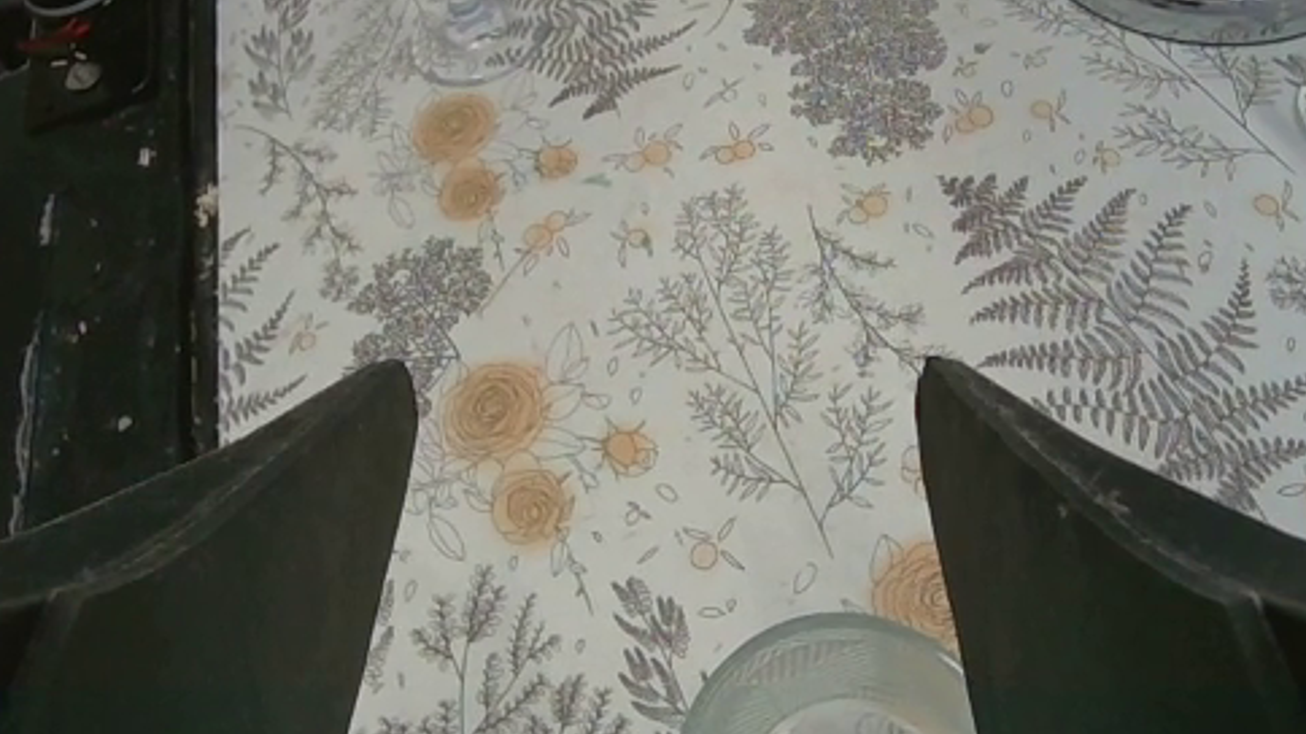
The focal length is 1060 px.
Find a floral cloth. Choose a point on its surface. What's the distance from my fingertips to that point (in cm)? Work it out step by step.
Where the fingertips would meet: at (663, 386), depth ≈ 14.9 cm
Floral cloth: at (662, 265), depth ≈ 41.3 cm
Ahead = object depth − fingertip depth = 41.3 − 14.9 = 26.4 cm
Right of the fingertips ≈ -0.3 cm
Down from the fingertips ≈ -1.3 cm
Distance = √(ahead² + right² + down²) = √(26.4² + (-0.3)² + (-1.3)²) = 26.4 cm
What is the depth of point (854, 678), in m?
0.23
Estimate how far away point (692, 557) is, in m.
0.35
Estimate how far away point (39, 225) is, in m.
0.49
